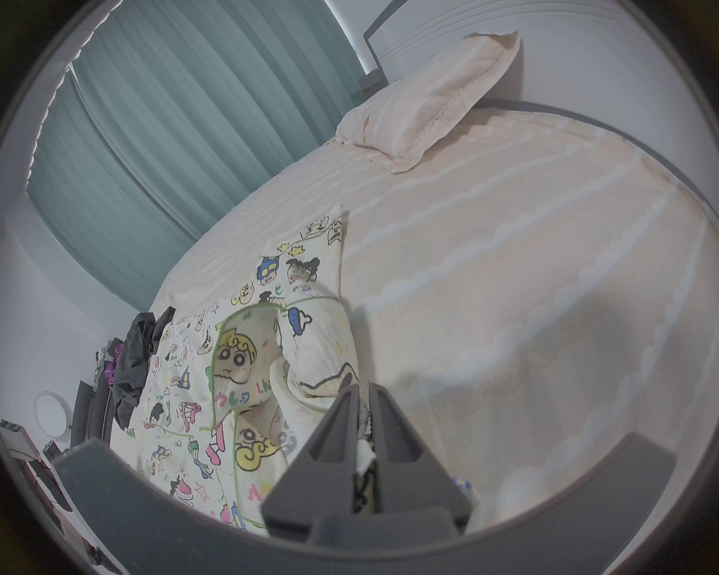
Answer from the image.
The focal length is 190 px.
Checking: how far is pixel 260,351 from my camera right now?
13.4 centimeters.
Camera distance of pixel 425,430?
9.4 centimeters.
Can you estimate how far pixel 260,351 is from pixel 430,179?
28.7 centimeters.
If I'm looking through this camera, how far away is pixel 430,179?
24.1 centimeters.
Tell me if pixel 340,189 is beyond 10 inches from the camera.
Yes.
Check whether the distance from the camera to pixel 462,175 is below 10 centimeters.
No.
